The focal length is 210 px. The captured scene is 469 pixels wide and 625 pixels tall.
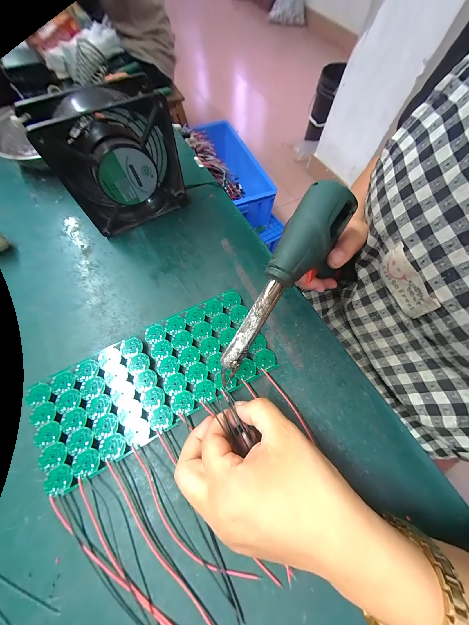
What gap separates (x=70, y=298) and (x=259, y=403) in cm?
23.1

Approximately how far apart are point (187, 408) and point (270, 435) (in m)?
0.083

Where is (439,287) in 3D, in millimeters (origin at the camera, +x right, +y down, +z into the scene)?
(147, -18, 152)

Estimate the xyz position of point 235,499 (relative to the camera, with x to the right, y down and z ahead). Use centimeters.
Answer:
(0.1, 10.4, 11.7)

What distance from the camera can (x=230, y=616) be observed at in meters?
0.147

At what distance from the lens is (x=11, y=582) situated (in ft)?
0.491

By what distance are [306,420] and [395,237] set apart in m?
0.178

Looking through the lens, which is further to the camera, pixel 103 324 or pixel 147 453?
pixel 103 324

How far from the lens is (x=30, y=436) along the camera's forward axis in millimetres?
180

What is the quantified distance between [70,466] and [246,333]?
17.9 cm

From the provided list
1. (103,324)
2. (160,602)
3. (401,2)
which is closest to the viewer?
(160,602)

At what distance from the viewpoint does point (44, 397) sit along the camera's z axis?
0.623ft

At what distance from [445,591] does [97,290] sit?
0.339 m

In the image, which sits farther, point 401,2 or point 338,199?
point 401,2

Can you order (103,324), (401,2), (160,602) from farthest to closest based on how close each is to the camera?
(401,2)
(103,324)
(160,602)

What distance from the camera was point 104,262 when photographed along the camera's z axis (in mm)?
258

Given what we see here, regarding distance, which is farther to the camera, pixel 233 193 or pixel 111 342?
pixel 233 193

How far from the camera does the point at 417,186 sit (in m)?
0.164

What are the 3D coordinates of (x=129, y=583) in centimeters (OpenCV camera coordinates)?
(-7.5, 19.5, 15.2)

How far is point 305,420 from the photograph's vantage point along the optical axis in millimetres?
197

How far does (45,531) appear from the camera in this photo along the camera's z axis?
6.34 inches

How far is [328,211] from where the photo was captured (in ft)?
0.516

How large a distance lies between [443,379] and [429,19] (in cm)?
131.4
